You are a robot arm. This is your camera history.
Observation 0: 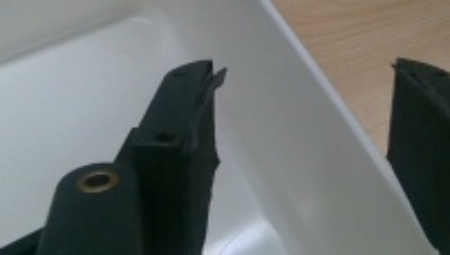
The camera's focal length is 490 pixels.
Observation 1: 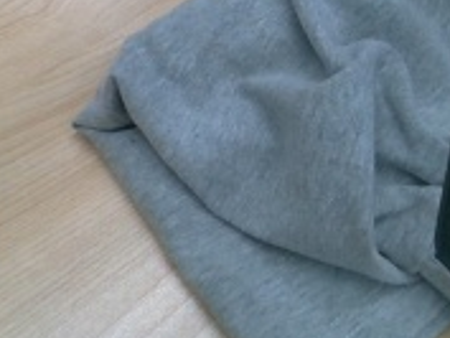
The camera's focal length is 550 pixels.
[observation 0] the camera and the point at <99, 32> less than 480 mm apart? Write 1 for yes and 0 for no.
1
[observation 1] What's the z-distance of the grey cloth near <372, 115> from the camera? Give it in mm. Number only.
180
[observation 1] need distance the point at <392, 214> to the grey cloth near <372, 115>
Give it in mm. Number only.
32
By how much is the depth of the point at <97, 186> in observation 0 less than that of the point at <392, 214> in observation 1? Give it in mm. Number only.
113
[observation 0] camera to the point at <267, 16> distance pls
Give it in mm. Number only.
167
